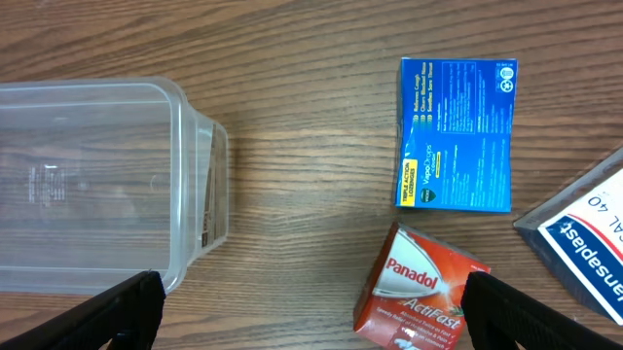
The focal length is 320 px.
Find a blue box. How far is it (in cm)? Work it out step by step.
Position in the image: (458, 91)
Endpoints: (451, 209), (459, 59)
Span in the image = sqrt((459 - 451)**2 + (209 - 59)**2) = 150 px
True span ~ 11.1 cm
Distance = focal length * true span / span in the image = 320 * 11.1 / 150 = 23.7 cm
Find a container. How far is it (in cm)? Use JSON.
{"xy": [113, 154], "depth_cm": 30.4}
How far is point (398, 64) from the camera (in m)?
0.266
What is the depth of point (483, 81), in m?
0.228
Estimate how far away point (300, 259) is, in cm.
27.4
